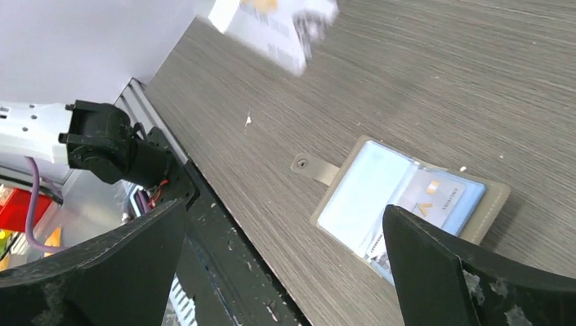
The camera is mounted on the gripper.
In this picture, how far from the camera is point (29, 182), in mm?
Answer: roughly 732 mm
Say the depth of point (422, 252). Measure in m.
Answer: roughly 0.106 m
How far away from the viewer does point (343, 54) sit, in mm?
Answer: roughly 417 mm
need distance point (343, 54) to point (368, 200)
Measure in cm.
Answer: roughly 18.9 cm
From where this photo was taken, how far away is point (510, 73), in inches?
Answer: roughly 11.6 in
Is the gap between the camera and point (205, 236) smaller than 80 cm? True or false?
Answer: true
